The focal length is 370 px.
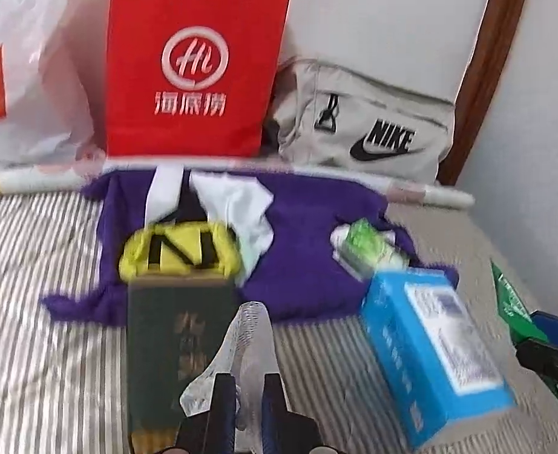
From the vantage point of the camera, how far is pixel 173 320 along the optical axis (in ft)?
0.73

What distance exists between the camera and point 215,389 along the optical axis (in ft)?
0.32

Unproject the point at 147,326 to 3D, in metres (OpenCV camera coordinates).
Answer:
(-0.081, 0.060, 0.215)

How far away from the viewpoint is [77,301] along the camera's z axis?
0.813 ft

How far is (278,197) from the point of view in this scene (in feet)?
1.58

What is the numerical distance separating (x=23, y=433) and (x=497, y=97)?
3.119ft

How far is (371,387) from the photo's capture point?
29.3 centimetres

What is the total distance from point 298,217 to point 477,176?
54.1 cm

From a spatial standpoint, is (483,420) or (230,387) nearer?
(230,387)

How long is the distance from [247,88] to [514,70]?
596mm

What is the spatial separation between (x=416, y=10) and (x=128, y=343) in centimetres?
73.9

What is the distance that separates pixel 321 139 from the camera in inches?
21.55

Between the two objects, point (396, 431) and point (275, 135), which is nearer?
point (396, 431)

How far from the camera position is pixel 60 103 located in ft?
1.25

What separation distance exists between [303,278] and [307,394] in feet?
0.42

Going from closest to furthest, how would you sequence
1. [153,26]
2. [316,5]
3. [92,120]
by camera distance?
[153,26] < [92,120] < [316,5]

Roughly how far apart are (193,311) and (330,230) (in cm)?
26.4

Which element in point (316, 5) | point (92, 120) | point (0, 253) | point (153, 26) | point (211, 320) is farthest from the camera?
point (316, 5)

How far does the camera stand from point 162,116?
1.559 feet

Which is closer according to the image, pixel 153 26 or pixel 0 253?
pixel 0 253

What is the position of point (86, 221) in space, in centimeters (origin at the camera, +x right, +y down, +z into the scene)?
(-21.2, -1.2, 37.5)

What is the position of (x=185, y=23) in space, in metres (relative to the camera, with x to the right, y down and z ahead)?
(-0.109, -0.260, 0.409)

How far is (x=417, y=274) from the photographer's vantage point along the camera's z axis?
0.34 meters
